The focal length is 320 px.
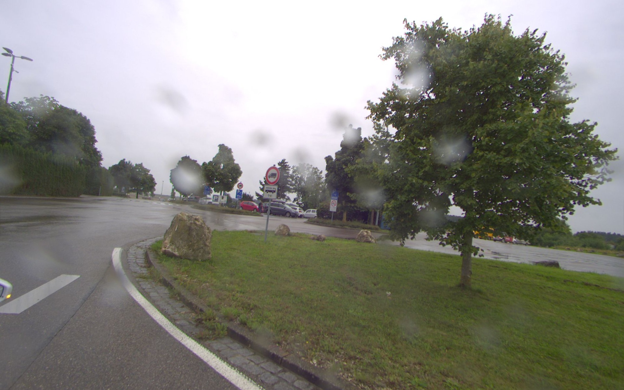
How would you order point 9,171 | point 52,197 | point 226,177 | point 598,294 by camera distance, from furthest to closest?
point 226,177
point 52,197
point 9,171
point 598,294

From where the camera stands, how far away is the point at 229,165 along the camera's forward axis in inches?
1256

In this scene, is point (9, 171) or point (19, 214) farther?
point (9, 171)

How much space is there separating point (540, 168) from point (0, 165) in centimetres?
2608

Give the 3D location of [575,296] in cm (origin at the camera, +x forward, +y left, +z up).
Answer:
(740, -604, -207)

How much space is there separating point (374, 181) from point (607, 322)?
5024mm

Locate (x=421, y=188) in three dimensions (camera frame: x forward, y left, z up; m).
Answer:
(5.73, -1.92, 0.26)

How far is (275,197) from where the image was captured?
34.2 ft

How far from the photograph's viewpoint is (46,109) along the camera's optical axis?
29796 mm

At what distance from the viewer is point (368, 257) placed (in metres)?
9.69

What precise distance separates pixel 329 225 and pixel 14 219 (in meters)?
18.0

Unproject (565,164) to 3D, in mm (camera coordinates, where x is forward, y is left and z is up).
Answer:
(4581, -3598, 543)

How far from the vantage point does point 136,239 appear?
835 centimetres

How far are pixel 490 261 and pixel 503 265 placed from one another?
0.41 metres

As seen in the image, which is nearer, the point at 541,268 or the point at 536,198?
the point at 536,198

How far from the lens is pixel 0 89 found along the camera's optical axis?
22511 millimetres

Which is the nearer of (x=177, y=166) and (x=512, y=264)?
(x=512, y=264)

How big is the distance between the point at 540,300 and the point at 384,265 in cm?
356

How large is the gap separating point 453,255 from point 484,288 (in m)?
3.13

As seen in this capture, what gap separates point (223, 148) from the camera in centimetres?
3269

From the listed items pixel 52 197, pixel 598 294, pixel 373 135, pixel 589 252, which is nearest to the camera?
pixel 373 135

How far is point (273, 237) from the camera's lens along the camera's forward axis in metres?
12.1

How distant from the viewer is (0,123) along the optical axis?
21938 mm
